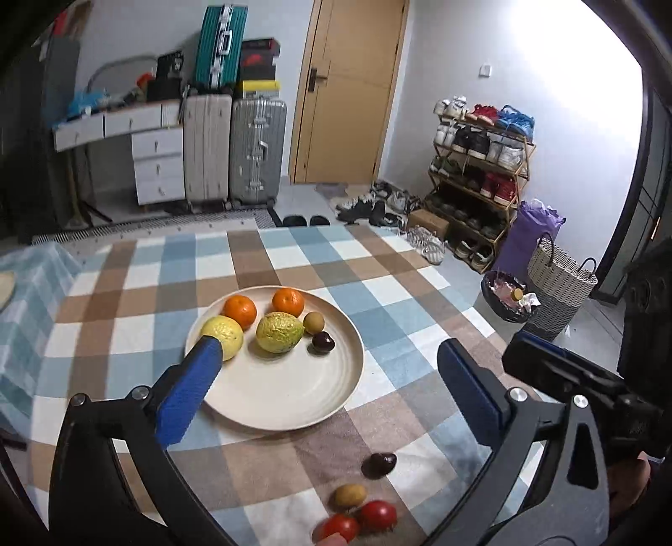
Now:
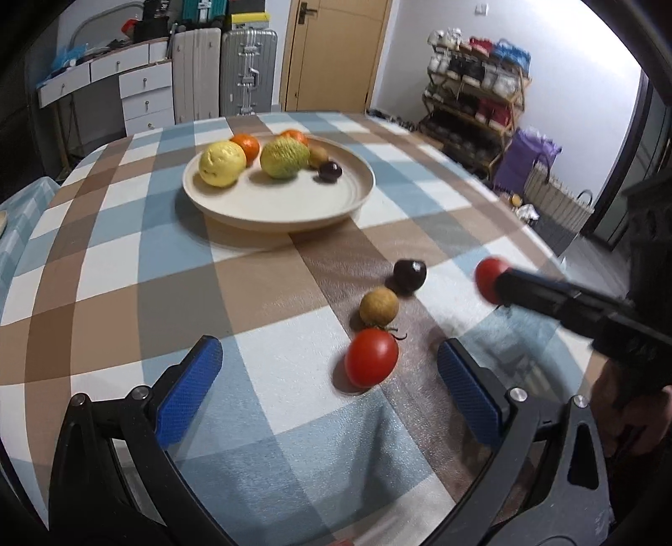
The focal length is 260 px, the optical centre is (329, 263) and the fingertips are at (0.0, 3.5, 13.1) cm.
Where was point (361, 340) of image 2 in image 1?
[332, 521]
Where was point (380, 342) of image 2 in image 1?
[345, 522]
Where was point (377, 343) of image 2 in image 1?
[343, 523]
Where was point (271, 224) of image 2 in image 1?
[265, 428]
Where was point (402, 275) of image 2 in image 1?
[375, 466]
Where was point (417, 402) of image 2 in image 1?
out of view
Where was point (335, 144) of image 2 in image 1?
[331, 303]
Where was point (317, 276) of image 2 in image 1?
[305, 463]
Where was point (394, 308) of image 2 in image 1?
[360, 499]
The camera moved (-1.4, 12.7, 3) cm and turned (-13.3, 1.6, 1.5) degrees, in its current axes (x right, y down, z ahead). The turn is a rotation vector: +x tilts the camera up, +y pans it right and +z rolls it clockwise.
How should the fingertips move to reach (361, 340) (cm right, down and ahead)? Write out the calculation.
Match in image 1: (332, 521)
Lens distortion: too large to triangulate
Depth by eye: about 13.2 cm
Right of the camera: about 1.7 cm
Down from the camera: about 4.1 cm
Offset = (right, down, depth) - fingertips = (1.7, 4.1, 13.2) - (0.0, 3.5, 13.1) = (1.7, 0.6, 0.1) cm
Would closing now pinch that exact spot? yes
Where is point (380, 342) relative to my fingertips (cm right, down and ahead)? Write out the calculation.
Match in image 1: (345, 522)
Lens distortion: too large to triangulate
Depth by eye: about 13.1 cm
Right of the camera: about 2.7 cm
Down from the camera: about 4.2 cm
Offset = (right, down, depth) - fingertips = (2.7, 4.2, 13.1) - (0.0, 3.5, 13.1) = (2.7, 0.7, 0.0) cm
Would closing now pinch that exact spot? maybe
